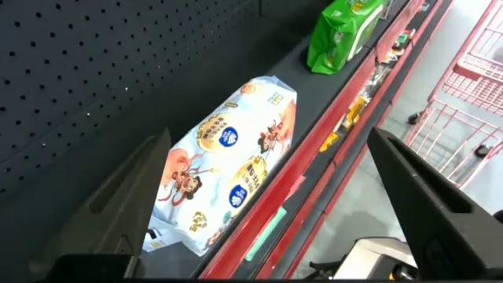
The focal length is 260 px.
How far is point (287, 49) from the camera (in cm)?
56.0
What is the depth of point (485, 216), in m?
0.08
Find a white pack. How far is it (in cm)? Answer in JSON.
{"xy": [228, 157], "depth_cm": 26.8}
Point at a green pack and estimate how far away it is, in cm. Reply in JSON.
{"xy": [341, 35], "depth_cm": 43.4}
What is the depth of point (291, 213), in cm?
74.5
